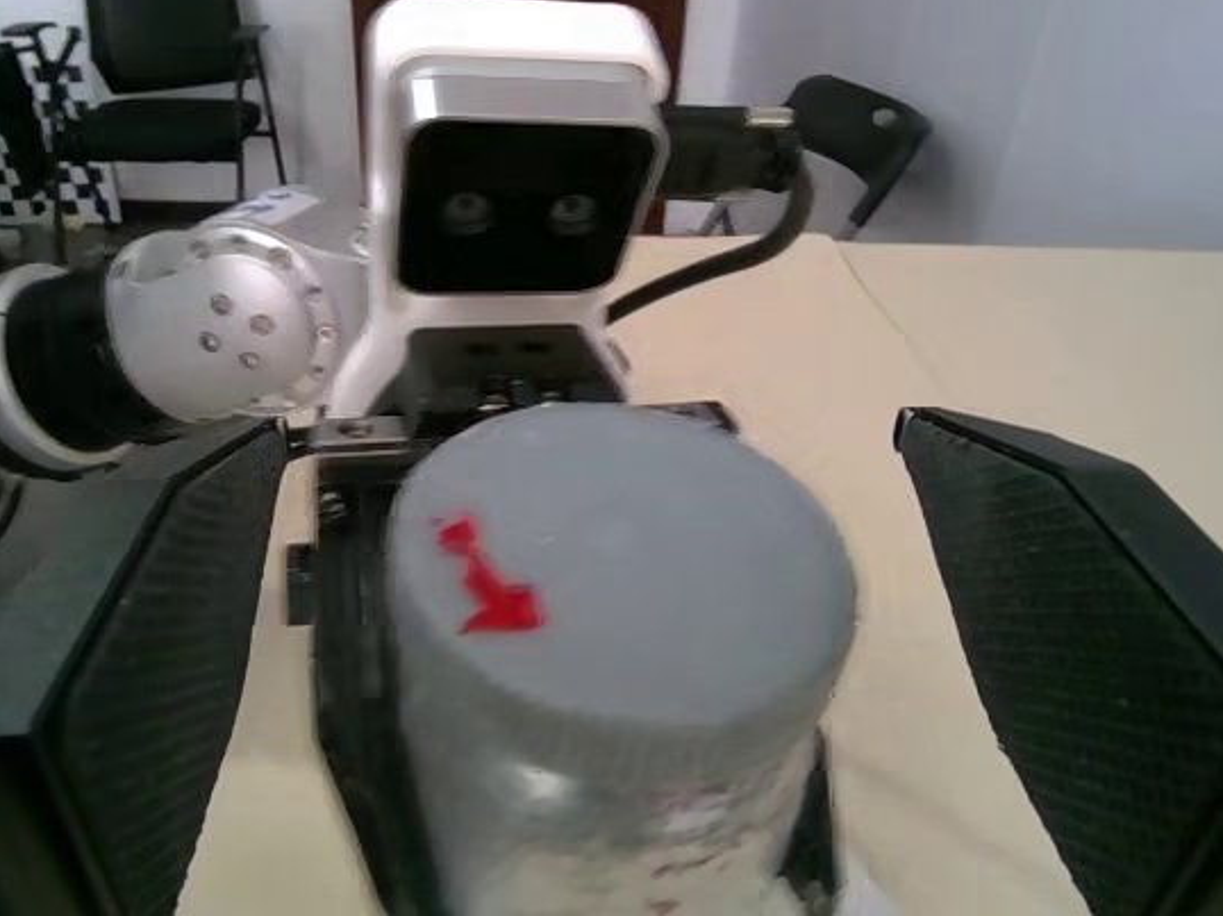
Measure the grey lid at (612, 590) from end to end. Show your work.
True size ≈ 4.2 cm
Edges: (390, 562), (852, 621)
Apparent size = sqrt((852 - 390)^2 + (621 - 562)^2) = 466 px
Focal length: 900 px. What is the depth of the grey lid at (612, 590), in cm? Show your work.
Depth = focal length * true size / apparent size = 900 * 4.2 / 466 = 8.1 cm
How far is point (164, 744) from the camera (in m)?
0.069
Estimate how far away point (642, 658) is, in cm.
7.4
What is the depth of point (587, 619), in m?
0.077
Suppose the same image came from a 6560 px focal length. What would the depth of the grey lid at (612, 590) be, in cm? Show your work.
Depth = focal length * true size / apparent size = 6560 * 4.2 / 466 = 59.1 cm
